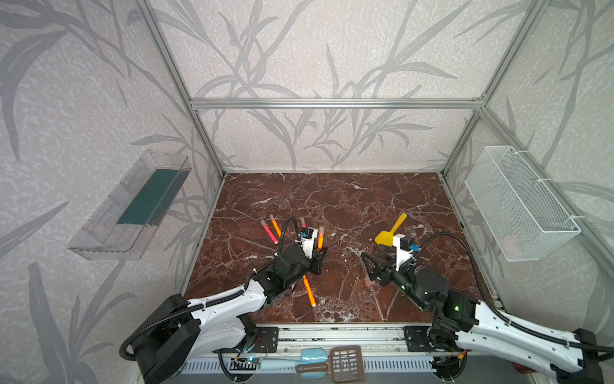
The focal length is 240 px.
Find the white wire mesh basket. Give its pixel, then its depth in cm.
(528, 219), 63.4 cm
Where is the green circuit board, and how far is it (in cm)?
(250, 363), 72.1 cm
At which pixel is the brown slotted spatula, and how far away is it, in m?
(345, 364), 0.715 m
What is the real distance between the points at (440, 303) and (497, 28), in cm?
89.5
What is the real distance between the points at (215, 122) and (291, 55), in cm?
45.5
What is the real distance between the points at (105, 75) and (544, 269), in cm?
136.9
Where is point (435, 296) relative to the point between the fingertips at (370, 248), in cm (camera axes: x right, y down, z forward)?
11.2, 6.7, -17.3
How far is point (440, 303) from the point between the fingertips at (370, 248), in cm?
23.0
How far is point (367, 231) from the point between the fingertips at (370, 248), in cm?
31.0
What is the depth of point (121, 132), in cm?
66.9
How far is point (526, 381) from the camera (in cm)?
70.5
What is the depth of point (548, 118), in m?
0.719
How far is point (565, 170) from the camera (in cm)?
66.9
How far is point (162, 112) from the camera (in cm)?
84.6
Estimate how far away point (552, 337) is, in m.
0.474
